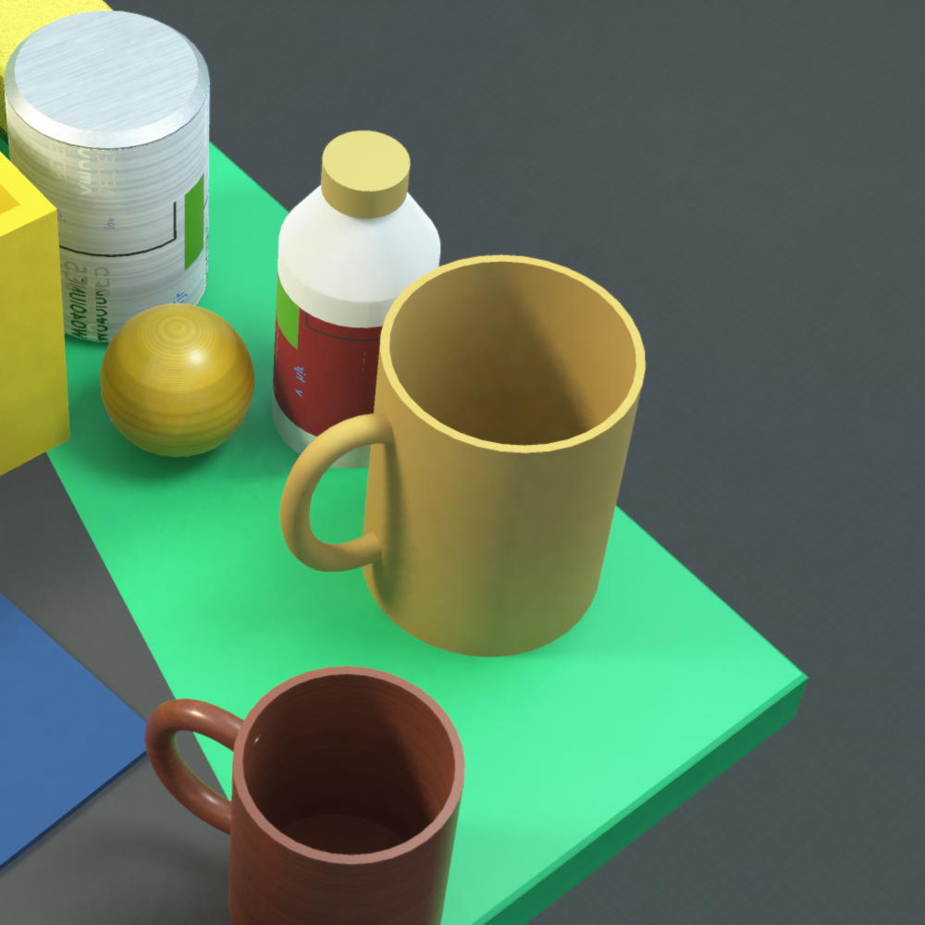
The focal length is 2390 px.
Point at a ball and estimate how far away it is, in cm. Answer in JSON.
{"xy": [177, 380], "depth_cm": 85.5}
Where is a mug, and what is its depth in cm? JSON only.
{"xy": [470, 502], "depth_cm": 78.5}
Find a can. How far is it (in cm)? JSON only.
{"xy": [116, 161], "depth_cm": 85.2}
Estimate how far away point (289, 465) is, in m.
0.898
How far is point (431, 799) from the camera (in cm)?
76.0
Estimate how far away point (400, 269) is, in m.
0.831
